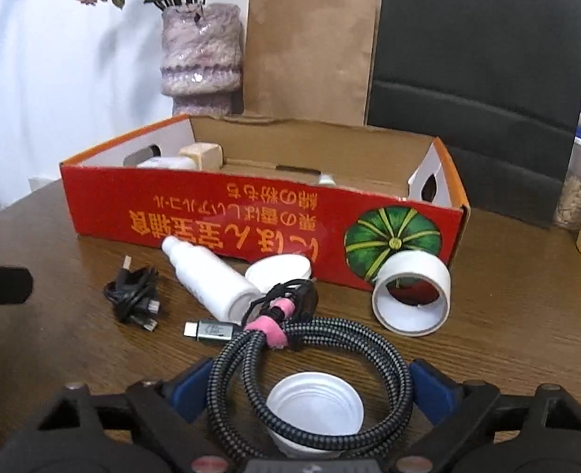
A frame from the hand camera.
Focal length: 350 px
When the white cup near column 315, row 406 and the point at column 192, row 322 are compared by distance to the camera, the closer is the white cup near column 315, row 406.
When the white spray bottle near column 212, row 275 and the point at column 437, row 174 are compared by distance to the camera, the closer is the white spray bottle near column 212, row 275.
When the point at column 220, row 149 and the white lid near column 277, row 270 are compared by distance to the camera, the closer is the white lid near column 277, row 270.
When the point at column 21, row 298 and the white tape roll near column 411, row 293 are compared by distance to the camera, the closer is the point at column 21, row 298.
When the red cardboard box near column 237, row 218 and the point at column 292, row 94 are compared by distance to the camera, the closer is the red cardboard box near column 237, row 218.
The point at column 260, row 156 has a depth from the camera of 45.1 cm.
